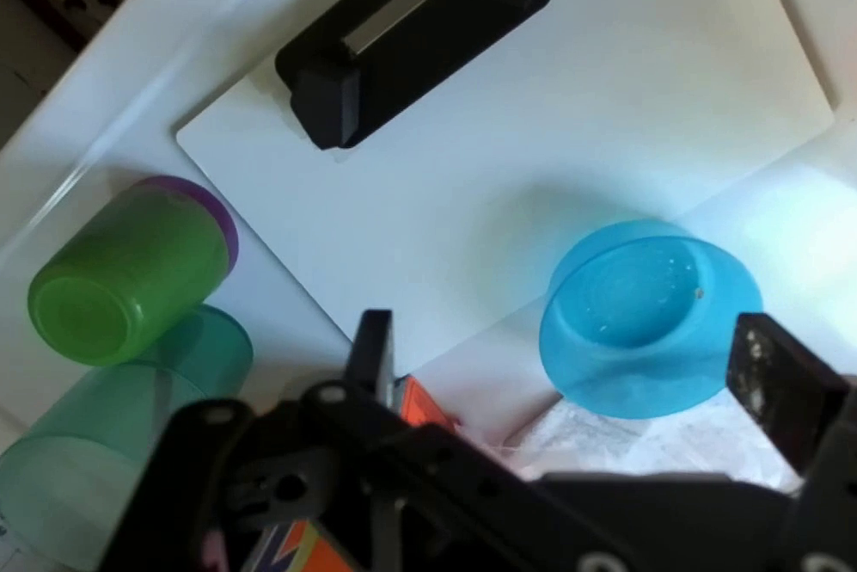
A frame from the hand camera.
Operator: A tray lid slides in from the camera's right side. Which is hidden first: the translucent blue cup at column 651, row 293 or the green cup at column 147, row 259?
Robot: the translucent blue cup
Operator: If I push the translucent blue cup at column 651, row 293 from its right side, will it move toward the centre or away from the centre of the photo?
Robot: toward the centre
